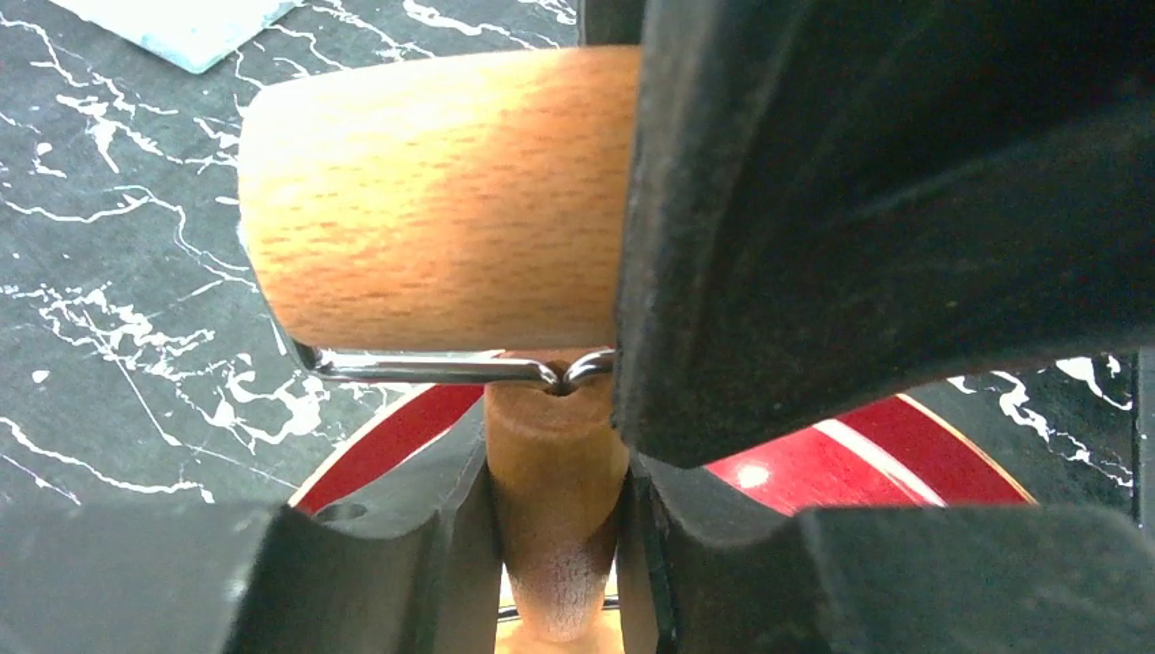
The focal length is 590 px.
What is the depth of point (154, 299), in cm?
24.5
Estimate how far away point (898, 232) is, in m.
0.04
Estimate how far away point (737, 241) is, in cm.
3.8
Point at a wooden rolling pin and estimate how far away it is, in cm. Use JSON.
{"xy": [435, 169], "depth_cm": 5.1}
